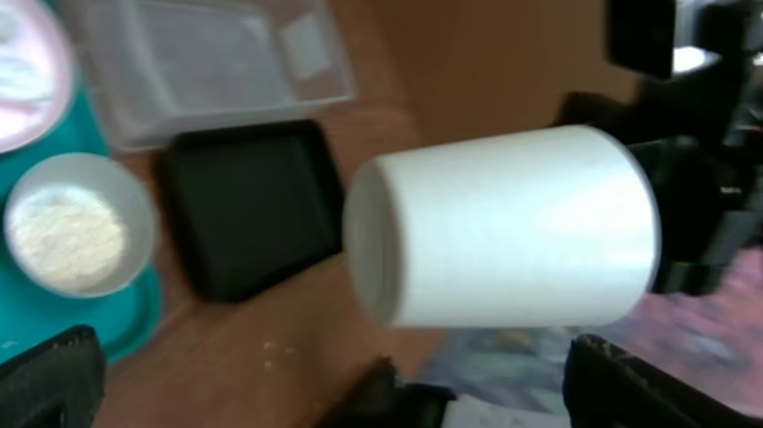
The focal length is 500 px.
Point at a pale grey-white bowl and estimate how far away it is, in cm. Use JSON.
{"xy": [92, 172], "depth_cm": 43.6}
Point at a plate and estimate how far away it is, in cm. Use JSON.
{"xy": [0, 128], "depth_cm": 41.1}
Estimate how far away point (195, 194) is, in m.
0.55
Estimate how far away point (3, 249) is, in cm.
39.1
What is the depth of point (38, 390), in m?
0.07
